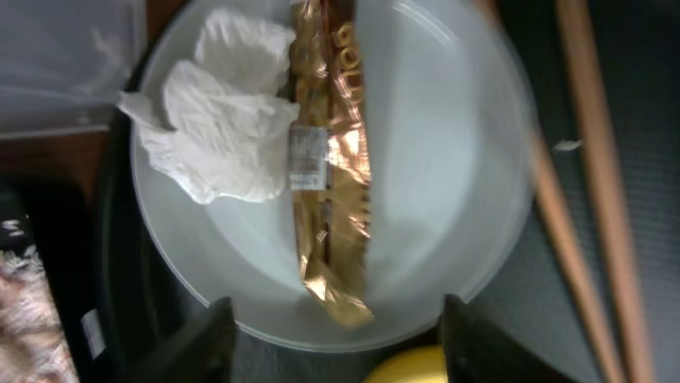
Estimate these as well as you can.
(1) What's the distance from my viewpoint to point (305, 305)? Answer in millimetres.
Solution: From the viewpoint of this photo, point (305, 305) is 182 mm away.
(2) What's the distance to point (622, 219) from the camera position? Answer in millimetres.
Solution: Measured from the camera, point (622, 219) is 167 mm away.
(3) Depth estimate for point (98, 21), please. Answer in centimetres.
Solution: Point (98, 21) sits 17.9 cm from the camera.
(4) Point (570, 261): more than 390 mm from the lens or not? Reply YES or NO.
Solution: NO
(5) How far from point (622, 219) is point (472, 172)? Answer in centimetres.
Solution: Taking depth into account, point (472, 172) and point (622, 219) are 7.7 cm apart.
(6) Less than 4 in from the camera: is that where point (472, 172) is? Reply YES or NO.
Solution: NO
